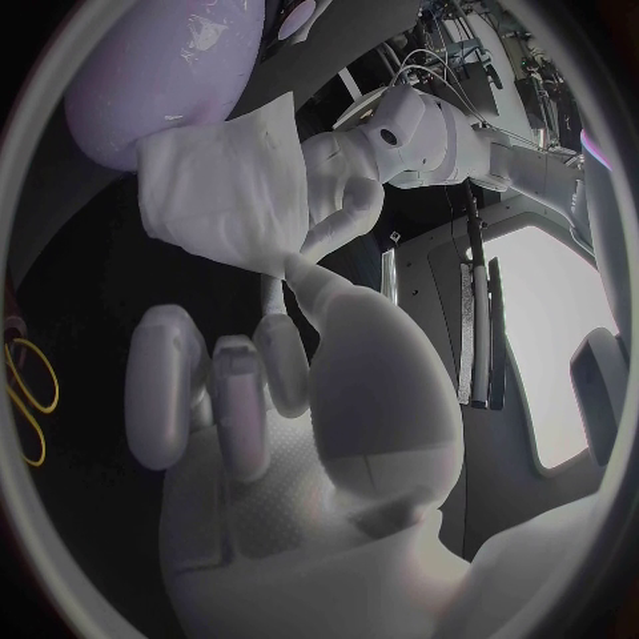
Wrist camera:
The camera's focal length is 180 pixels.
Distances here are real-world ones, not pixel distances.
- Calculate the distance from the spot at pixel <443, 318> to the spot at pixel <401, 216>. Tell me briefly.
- ~1.65 m
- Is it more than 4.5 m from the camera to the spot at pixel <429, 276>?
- No.
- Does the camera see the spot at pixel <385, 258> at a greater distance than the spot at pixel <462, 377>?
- Yes.
